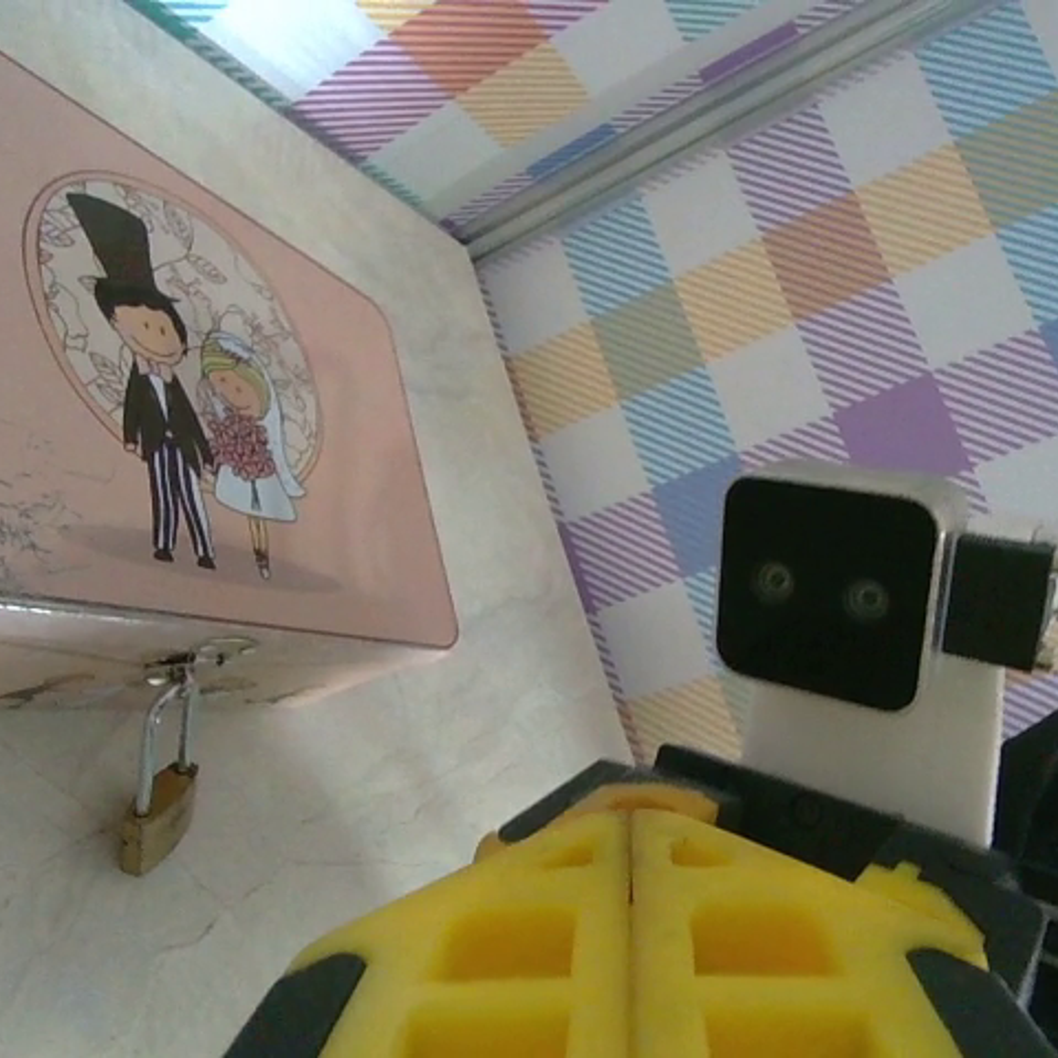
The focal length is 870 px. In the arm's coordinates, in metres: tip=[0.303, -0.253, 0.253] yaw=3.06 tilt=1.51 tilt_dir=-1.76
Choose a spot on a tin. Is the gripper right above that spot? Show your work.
Tin: pixel (150, 397)
Spot straight below the gripper: left of the picture
Gap right in the picture ≈ -0.042 m (measured in the arm's xy plane; from this camera angle, the point appears right of the landing spot)
Gap up in the picture ≈ 0.182 m
Picture right, in the arm's axes = (cos(yaw), sin(yaw)) = (cos(3.06), sin(3.06)) = (-0.997, 0.082)
Picture up, in the arm's axes = (-sin(yaw), cos(yaw)) = (-0.082, -0.997)
Move = gap right × picture right + gap up × picture up = -0.042 × (-0.997, 0.082) + 0.182 × (-0.082, -0.997) = (0.027, -0.185) m
Target = tip + move = (0.303, -0.253) + (0.027, -0.185) = (0.330, -0.438) m
Distance to move = √(0.027² + (-0.185)²) = 0.187 m
Lined up (within 0.02 m)? 0.187 ≥ 0.02, so no
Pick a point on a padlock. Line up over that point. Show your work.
Padlock: pixel (157, 812)
Spot straight below the gripper: left of the picture
Gap right in the picture ≈ 0.061 m
Gap up in the picture ≈ 0.126 m
Picture right, in the arm's axes = (cos(yaw), sin(yaw)) = (cos(3.06), sin(3.06)) = (-0.997, 0.082)
Picture up, in the arm's axes = (-sin(yaw), cos(yaw)) = (-0.082, -0.997)
Move = gap right × picture right + gap up × picture up = 0.061 × (-0.997, 0.082) + 0.126 × (-0.082, -0.997) = (-0.071, -0.121) m
Target = tip + move = (0.303, -0.253) + (-0.071, -0.121) = (0.232, -0.374) m
Distance to move = √((-0.071)² + (-0.121)²) = 0.140 m
Lined up before the move (within 0.02 m)? 0.140 ≥ 0.02, so no
